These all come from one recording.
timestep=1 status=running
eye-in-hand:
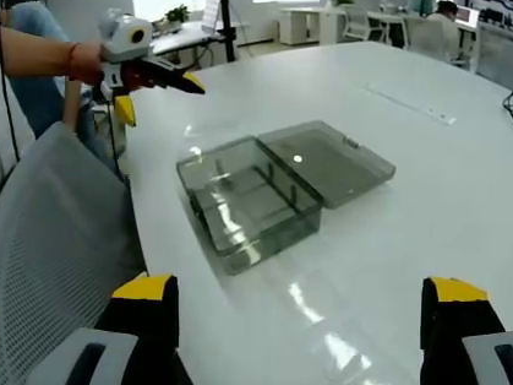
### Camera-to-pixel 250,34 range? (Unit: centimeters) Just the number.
438.0

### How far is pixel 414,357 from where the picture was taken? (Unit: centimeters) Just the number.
15.5

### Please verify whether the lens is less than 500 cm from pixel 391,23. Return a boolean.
true

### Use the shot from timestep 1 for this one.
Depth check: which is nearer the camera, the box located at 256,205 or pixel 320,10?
box located at 256,205

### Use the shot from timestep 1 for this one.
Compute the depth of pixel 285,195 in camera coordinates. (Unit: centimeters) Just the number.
31.8

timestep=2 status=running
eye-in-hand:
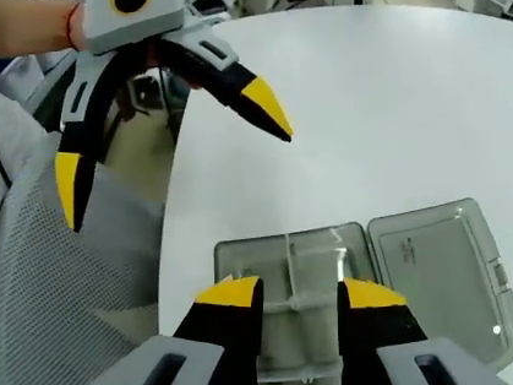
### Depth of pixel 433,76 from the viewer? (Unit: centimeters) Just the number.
32.0

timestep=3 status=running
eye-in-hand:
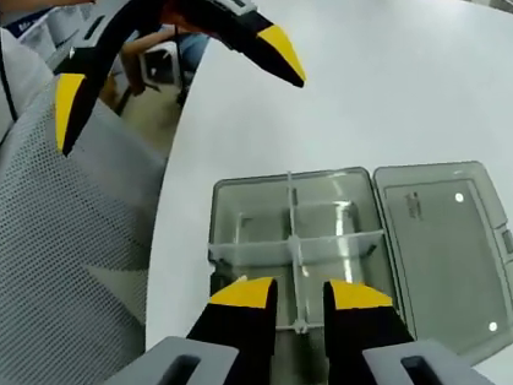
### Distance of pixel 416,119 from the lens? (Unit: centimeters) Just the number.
24.4

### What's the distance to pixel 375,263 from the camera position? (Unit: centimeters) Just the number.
16.4

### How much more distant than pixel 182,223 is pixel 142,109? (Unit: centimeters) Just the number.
133.7

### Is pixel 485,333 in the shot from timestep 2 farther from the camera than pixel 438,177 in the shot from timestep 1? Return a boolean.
false

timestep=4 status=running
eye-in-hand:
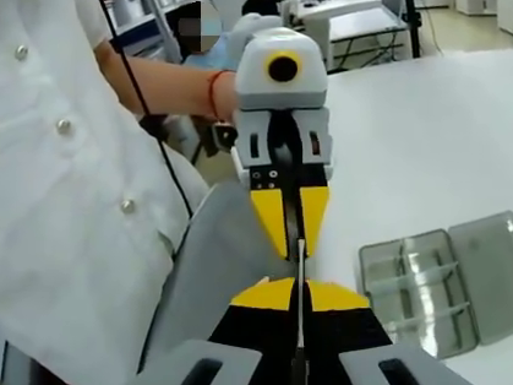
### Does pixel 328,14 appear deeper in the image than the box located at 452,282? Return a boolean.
true

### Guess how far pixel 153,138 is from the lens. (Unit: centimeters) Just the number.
28.2

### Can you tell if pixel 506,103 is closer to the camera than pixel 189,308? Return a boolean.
false

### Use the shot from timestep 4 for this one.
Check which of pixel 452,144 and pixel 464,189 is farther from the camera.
pixel 452,144

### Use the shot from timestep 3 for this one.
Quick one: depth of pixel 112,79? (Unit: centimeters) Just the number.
159.6

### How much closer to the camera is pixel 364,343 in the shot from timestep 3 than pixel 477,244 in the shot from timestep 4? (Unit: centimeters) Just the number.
16.9

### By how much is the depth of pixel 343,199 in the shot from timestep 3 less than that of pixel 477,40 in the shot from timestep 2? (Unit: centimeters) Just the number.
16.8

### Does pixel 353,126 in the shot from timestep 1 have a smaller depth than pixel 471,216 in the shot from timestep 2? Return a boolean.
false

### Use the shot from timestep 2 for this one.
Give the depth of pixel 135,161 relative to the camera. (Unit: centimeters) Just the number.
144.4

